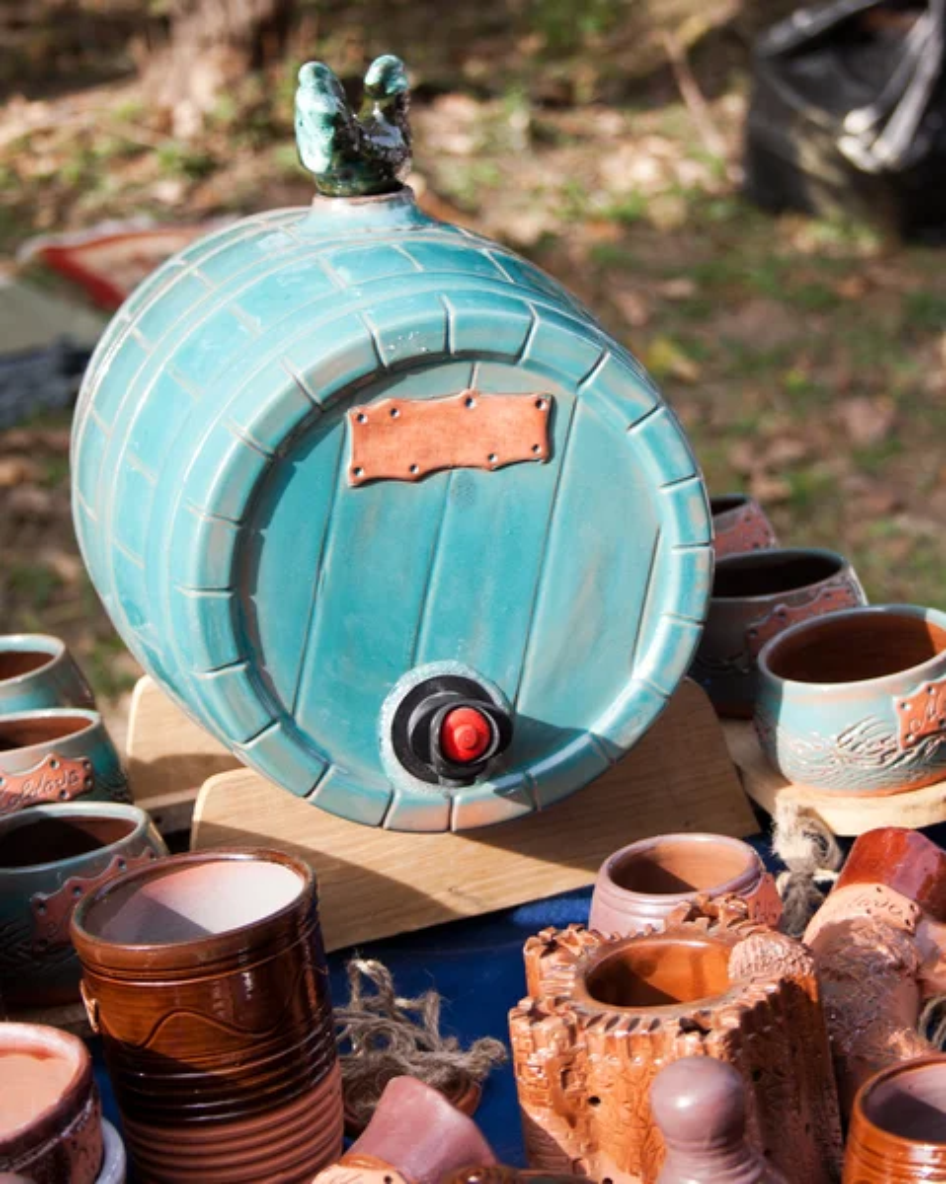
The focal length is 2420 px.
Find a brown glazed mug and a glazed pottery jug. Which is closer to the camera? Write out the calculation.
Brown glazed mug: pixel (214, 1015), depth ≈ 84.2 cm
Glazed pottery jug: pixel (374, 458), depth ≈ 97.2 cm
Depths: 84.2 < 97.2
Closer to the camera: brown glazed mug
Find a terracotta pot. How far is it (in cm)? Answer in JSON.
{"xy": [656, 1027], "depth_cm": 80.3}
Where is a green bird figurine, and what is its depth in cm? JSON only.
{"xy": [354, 135], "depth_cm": 103.6}
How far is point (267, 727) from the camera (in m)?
0.985
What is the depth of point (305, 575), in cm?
97.9
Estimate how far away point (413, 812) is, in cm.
101.2
